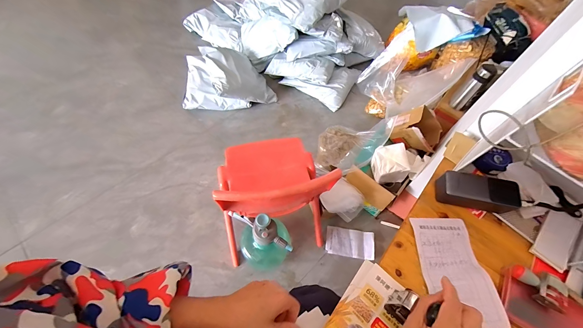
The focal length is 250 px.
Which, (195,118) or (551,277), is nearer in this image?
(551,277)

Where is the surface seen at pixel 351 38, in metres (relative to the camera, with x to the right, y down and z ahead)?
(0.304, -0.638, 1.256)

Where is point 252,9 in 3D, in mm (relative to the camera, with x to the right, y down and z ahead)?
(-204, -810, 1301)

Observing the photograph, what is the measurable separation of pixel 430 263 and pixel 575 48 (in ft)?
1.376

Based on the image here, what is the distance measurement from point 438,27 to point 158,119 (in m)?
1.409

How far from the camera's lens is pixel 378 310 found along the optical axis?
38.9 centimetres

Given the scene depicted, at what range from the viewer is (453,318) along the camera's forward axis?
27.6 centimetres

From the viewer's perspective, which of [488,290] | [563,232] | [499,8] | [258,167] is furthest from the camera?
[499,8]

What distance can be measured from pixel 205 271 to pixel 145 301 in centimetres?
61.8

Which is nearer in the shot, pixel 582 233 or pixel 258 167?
pixel 582 233

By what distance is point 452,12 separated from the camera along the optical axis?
3.849 ft

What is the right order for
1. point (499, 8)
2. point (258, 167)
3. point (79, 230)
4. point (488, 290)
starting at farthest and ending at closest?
point (499, 8) → point (79, 230) → point (258, 167) → point (488, 290)

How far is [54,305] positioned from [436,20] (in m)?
1.548

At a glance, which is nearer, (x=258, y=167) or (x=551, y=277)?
(x=551, y=277)

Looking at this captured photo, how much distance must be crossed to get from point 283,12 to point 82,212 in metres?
1.153

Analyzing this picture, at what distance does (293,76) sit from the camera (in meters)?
1.230

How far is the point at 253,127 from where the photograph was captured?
1.183 meters

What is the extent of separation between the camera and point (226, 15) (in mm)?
1334

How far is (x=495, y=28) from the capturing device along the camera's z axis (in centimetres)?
110.4

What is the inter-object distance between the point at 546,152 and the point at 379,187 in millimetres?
473

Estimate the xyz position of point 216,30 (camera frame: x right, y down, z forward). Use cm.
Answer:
(-39.0, -69.5, 128.7)

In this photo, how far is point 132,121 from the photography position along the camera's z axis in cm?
115.3

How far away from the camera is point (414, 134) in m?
0.885
